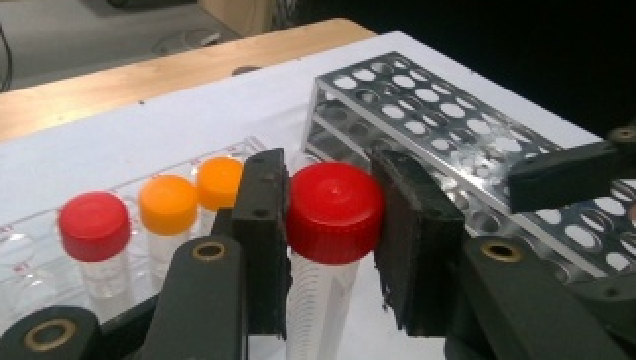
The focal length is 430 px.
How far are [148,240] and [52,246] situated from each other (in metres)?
0.061

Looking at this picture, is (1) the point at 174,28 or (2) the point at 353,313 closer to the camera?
(2) the point at 353,313

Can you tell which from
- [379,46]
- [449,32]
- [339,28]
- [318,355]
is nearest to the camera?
[318,355]

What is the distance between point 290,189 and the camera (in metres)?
0.102

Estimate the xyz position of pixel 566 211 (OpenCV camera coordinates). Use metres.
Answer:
(0.148, 0.019, 0.267)

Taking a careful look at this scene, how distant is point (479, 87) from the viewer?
533 millimetres

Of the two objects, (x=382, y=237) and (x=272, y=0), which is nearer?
(x=382, y=237)

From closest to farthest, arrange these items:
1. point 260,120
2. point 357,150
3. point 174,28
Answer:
point 357,150, point 260,120, point 174,28

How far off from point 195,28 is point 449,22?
133.1cm

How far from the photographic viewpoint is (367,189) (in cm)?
10.5

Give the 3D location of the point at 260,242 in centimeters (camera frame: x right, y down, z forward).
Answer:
(-1.1, 1.2, 7.9)

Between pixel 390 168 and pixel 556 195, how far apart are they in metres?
0.114

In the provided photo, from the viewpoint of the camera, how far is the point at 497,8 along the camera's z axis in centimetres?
106.4

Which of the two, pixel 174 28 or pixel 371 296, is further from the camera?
pixel 174 28

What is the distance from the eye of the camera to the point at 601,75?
947 mm

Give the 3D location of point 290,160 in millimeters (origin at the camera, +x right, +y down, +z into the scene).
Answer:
(-24, -17, 367)

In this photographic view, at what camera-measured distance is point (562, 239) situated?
0.815 feet

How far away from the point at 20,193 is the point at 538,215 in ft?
1.104

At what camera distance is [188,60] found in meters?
0.499

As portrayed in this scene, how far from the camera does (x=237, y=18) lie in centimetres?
199.4

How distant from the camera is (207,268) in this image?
69 mm

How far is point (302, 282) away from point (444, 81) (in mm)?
300

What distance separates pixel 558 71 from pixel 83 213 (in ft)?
3.626
